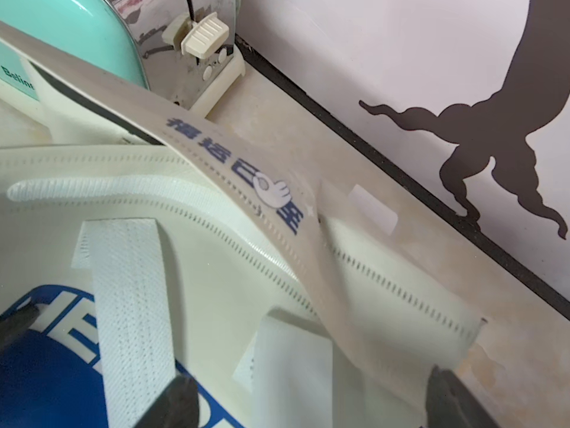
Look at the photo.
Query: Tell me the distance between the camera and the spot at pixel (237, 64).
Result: 45 centimeters, roughly.
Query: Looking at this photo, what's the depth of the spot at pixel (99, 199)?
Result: Depth: 15 centimeters.
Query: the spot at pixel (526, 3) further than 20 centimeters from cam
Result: Yep
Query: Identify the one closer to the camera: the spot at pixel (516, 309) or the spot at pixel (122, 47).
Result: Going with the spot at pixel (122, 47).
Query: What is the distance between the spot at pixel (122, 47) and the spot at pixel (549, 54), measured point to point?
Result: It comes to 33 centimeters.
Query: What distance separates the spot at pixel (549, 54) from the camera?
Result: 30 centimeters, roughly.
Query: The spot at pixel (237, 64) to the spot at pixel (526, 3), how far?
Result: Around 29 centimeters, point to point.
